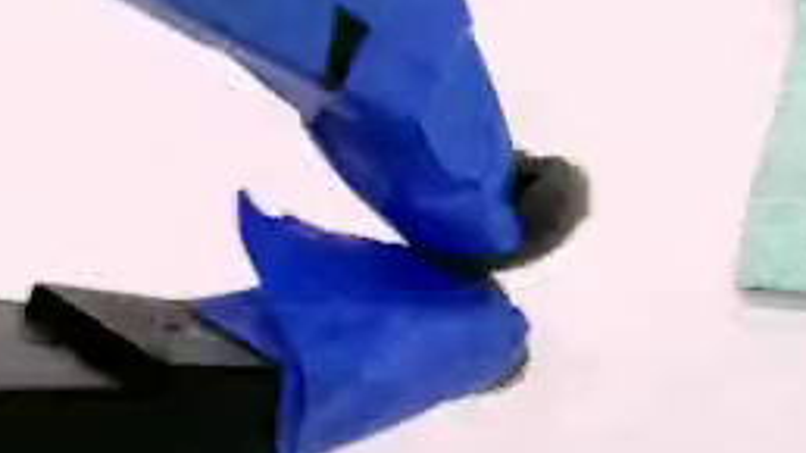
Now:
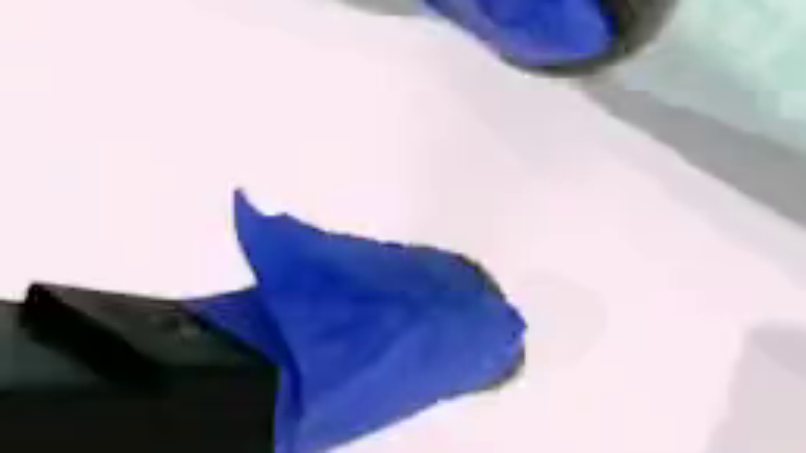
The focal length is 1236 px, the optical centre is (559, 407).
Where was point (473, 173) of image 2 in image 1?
out of view
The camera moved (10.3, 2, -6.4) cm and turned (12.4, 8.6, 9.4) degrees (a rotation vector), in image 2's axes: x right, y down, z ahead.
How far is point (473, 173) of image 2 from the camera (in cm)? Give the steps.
In image 1: out of view, so can't triangulate
Estimated depth ≈ 17.9 cm
